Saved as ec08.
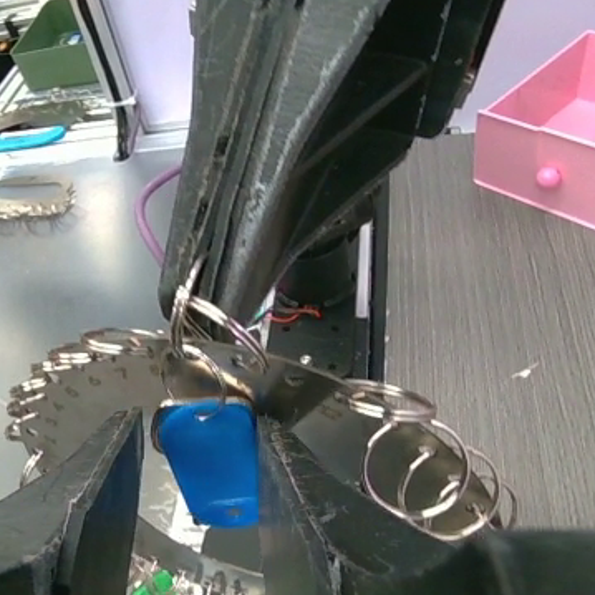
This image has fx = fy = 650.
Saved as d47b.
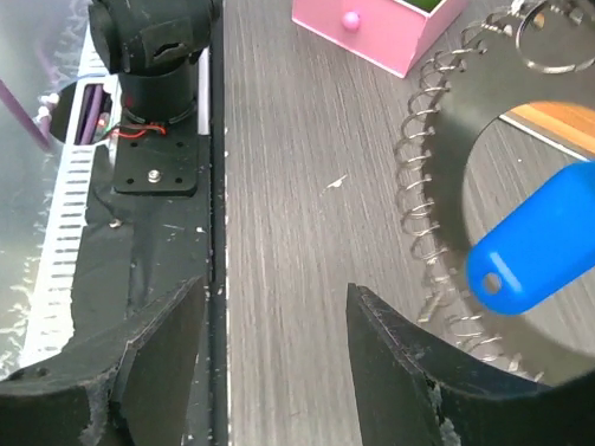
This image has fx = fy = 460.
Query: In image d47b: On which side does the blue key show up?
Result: right
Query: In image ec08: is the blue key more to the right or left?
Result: left
